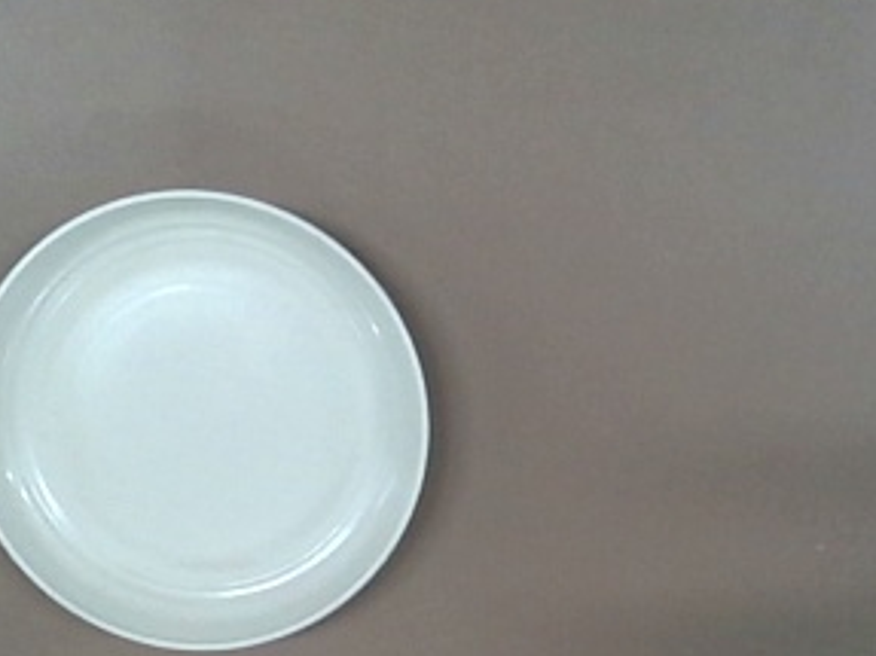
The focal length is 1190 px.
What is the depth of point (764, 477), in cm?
52.6
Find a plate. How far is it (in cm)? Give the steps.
Pixel: (196, 404)
Edge pixels: (28, 254), (361, 587)
Size in pixels = √((361 − 28)² + (587 − 254)²) = 471 px
Physical size ≈ 20.0 cm
Distance from the camera = focal length × physical size ÷ size in pixels = 1190 × 20.0 ÷ 471 = 50.5 cm
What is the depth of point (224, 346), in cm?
51.5
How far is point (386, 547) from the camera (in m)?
0.51
